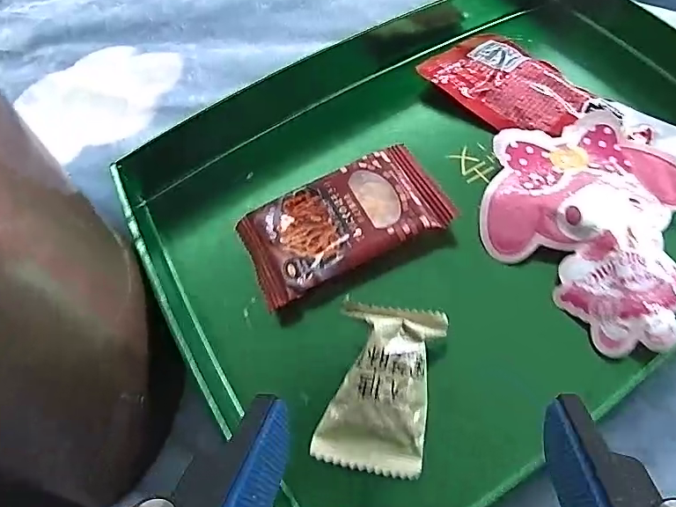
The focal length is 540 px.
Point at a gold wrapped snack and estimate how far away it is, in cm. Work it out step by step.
Position in the image: (379, 396)
Edges: (363, 471), (393, 308)
Apparent size = √((393 - 363)² + (471 - 308)²) = 166 px
Physical size ≈ 5.9 cm
Depth = focal length · physical size / apparent size = 540 · 5.9 / 166 = 19.2 cm
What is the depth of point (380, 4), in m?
0.326
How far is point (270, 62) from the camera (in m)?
0.306
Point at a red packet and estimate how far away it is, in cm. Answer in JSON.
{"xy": [503, 84], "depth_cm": 27.4}
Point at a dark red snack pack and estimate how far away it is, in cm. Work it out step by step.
Position in the image: (344, 220)
Edges: (254, 267), (431, 179)
Apparent size = √((431 - 254)² + (267 - 179)²) = 198 px
Physical size ≈ 8.8 cm
Depth = focal length · physical size / apparent size = 540 · 8.8 / 198 = 24.0 cm
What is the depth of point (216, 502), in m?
0.080
